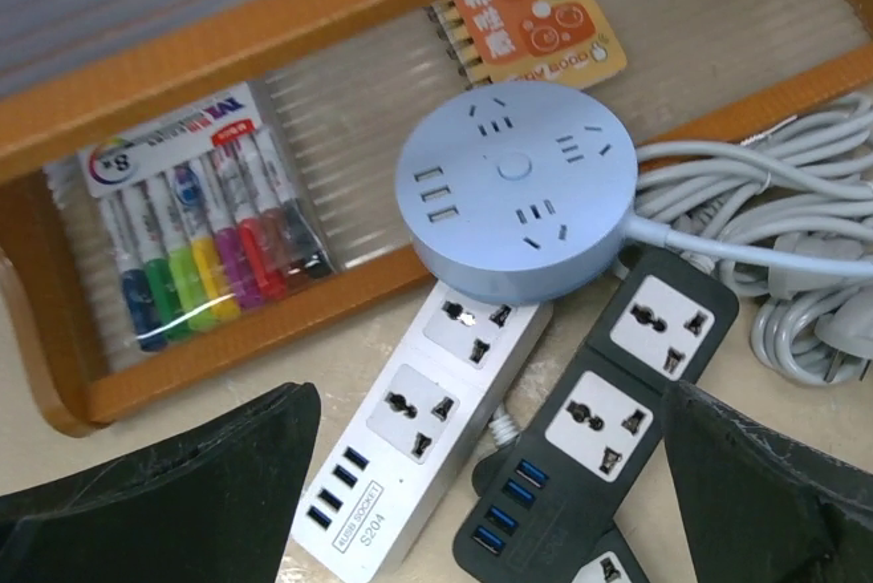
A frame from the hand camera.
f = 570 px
### Which way is the black power strip at pixel (539, 522) from the gripper, left or right?
Right.

### I need to line up with the white power strip at pixel (394, 462). How far sideways, in millimetres?
48 millimetres to the left.

### How much approach distance remains between the fingertips and the white power strip at pixel (394, 462), in millimetres?
37 millimetres.

### How far ahead, along the approach direction, is the black power strip at pixel (539, 522) from the gripper fingers, in millimetres?
7 millimetres.

